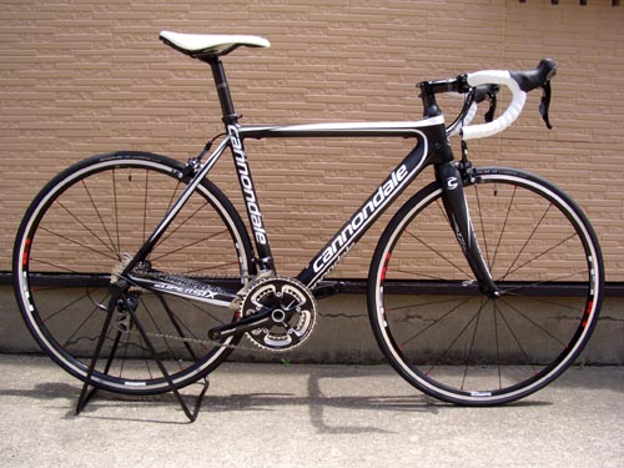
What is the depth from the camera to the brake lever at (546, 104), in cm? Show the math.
Edge pixels: (548, 80), (549, 129)
Real span parallel to the image plane ≈ 11.5 cm
Span in pixels = sqrt((549 - 548)^2 + (129 - 80)^2) = 49 px
Focal length ≈ 630 px
Distance = focal length * real span / span in pixels = 630 * 11.5 / 49 = 147.9 cm
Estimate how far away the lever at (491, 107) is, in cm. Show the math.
Edge pixels: (495, 91), (487, 122)
Real span parallel to the image plane ≈ 9.6 cm
Span in pixels = sqrt((495 - 487)^2 + (122 - 91)^2) = 32 px
Distance = focal length * real span / span in pixels = 630 * 9.6 / 32 = 189.0 cm
